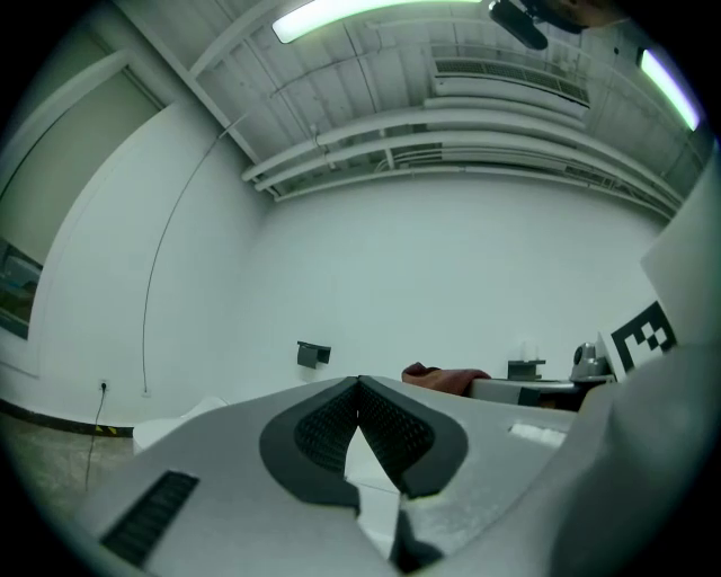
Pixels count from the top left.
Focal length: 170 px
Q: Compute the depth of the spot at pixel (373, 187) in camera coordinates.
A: 1.40 m
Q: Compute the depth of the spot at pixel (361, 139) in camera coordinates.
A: 1.30 m
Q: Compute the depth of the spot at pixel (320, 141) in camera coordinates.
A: 1.10 m
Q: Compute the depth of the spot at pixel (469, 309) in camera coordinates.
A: 0.82 m
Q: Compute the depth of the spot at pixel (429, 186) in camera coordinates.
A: 1.22 m
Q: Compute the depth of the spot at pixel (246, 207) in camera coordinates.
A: 1.54 m
